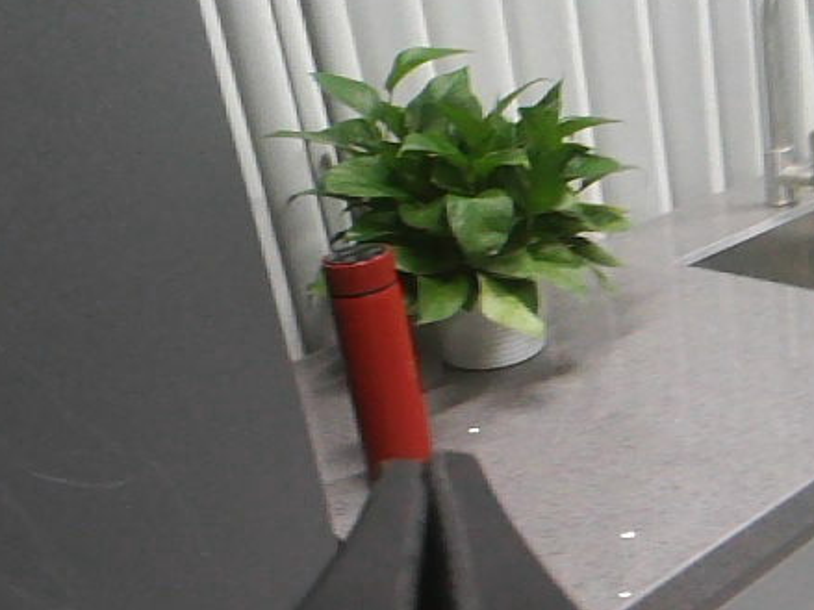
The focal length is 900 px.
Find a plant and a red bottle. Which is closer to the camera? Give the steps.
Plant: pixel (449, 182), depth ~ 96.5 cm
Red bottle: pixel (358, 271), depth ~ 77.7 cm
Compare the depths: 77.7 < 96.5
Closer: red bottle
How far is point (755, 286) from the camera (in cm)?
117.6
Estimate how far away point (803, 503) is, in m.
0.75
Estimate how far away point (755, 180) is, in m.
1.64
